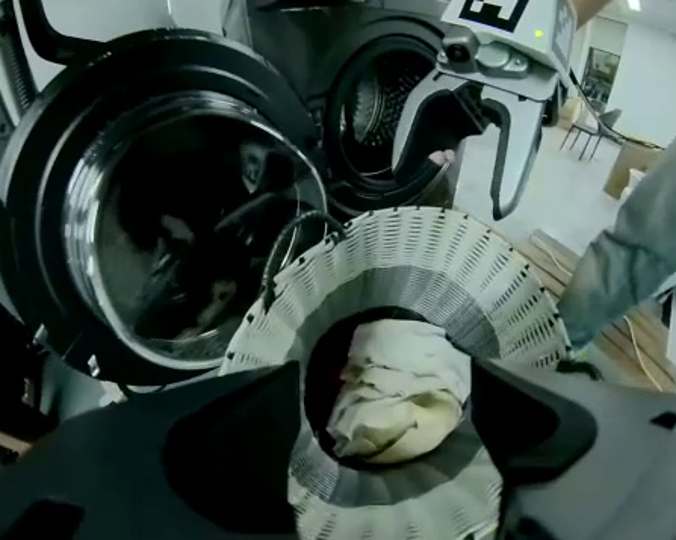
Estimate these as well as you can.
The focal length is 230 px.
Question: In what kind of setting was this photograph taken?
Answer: The photograph was taken indoors, in a room with a pale floor and white walls.

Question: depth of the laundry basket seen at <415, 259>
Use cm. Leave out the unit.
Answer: 40.3

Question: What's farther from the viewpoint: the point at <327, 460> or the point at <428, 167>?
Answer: point at <428, 167>

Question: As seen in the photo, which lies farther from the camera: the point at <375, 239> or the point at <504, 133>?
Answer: point at <375, 239>

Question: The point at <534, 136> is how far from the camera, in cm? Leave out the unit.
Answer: 10.0

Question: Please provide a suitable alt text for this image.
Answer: A gripper's view of a woven basket holding pale fabric beside an open front-loading machine.

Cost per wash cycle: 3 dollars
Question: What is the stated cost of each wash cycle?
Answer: The stated cost of each wash cycle is 3 dollars.

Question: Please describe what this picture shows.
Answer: The picture shows a woven basket with pale, crumpled fabric inside it, positioned in front of a front-loading machine with its round door open, while a gripper is visible above.

